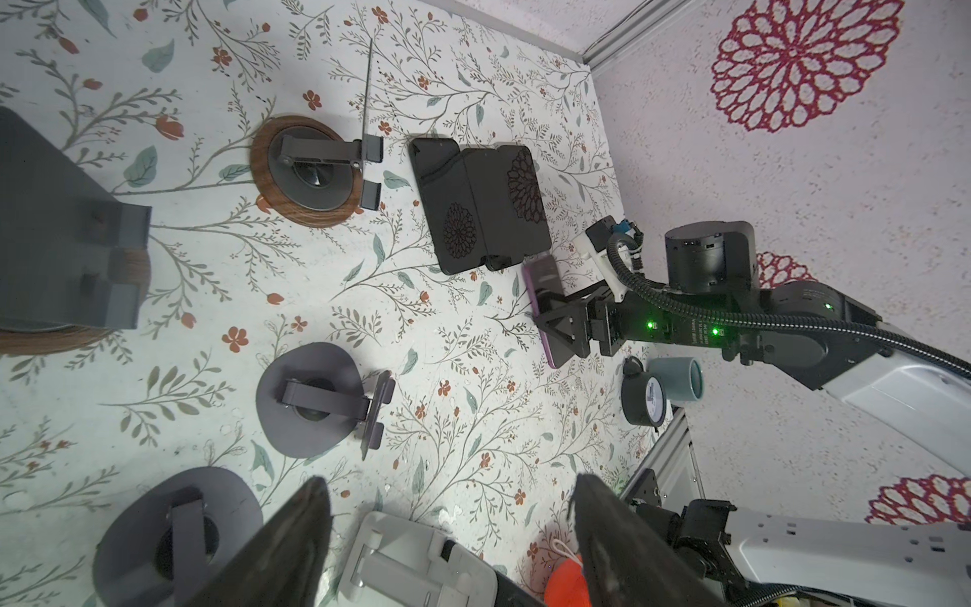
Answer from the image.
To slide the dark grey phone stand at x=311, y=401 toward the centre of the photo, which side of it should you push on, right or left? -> Left
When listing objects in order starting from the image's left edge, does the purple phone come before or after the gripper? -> After
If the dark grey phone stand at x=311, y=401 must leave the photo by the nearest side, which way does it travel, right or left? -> Left
